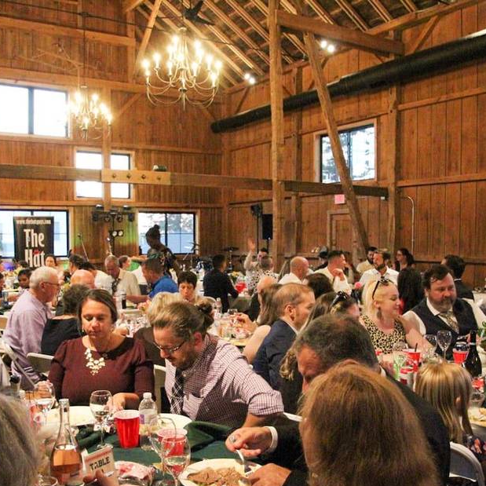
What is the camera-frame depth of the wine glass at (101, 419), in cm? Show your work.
Opposite edges: (103, 390), (98, 447)
True span across the view ~ 26.6 cm
Apparent span = sqrt((103 - 98)**2 + (447 - 390)**2) = 57 px
Focal length ~ 540 px
Distance = focal length * true span / apparent span = 540 * 26.6 / 57 = 252.0 cm
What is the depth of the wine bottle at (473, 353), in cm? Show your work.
Opposite edges: (471, 330), (477, 376)
True span across the view ~ 30.1 cm
Apparent span = sqrt((477 - 471)**2 + (376 - 330)**2) = 46 px
Distance = focal length * true span / apparent span = 540 * 30.1 / 46 = 353.3 cm
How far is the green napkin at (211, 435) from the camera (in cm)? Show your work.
Opposite edges: (189, 443), (233, 428)
True span across the view ~ 21.1 cm
Apparent span = sqrt((233 - 189)**2 + (443 - 428)**2) = 46 px
Distance = focal length * true span / apparent span = 540 * 21.1 / 46 = 247.7 cm
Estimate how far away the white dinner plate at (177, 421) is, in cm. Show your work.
Opposite edges: (159, 419), (192, 421)
True span across the view ~ 15.8 cm
Apparent span = sqrt((192 - 159)**2 + (421 - 419)**2) = 33 px
Distance = focal length * true span / apparent span = 540 * 15.8 / 33 = 258.5 cm
